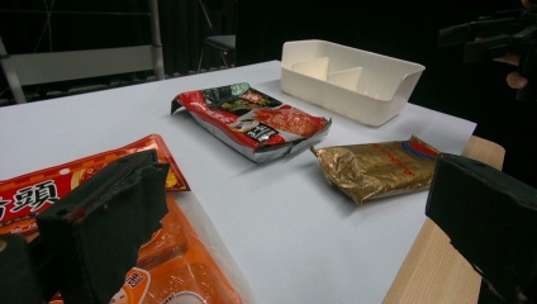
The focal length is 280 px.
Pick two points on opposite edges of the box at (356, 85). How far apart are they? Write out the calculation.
Physical size ≈ 23.0 cm
Opposite edges: (281, 66), (407, 98)
Size in the image = √((407 - 281)² + (98 - 66)²) = 130 px
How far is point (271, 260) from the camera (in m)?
0.22
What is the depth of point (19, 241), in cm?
4.8
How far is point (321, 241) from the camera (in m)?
0.24
